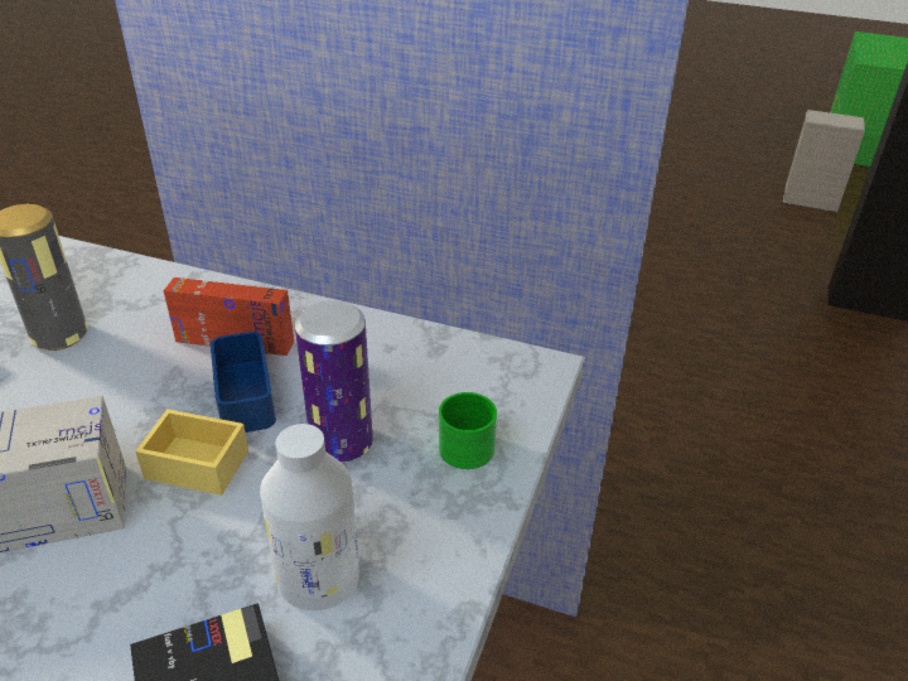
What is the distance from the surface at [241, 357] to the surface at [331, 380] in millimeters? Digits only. 186
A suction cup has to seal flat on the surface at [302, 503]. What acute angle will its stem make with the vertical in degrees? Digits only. 58
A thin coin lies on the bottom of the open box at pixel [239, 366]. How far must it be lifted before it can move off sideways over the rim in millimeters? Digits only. 32
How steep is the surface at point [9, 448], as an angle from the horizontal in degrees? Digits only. 0
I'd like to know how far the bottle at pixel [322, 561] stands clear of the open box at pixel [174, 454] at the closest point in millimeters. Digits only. 84
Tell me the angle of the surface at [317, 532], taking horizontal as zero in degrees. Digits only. 90
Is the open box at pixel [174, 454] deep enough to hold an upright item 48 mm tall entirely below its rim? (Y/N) N.
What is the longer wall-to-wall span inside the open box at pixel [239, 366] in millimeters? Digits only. 89
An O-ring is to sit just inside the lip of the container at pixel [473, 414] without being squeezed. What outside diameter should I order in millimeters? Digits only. 43
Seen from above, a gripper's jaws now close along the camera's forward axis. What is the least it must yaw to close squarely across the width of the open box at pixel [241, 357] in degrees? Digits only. 74
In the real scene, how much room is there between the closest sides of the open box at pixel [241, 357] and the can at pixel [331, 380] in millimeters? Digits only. 38
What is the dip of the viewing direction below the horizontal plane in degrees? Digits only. 39
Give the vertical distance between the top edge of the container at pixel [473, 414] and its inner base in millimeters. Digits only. 40
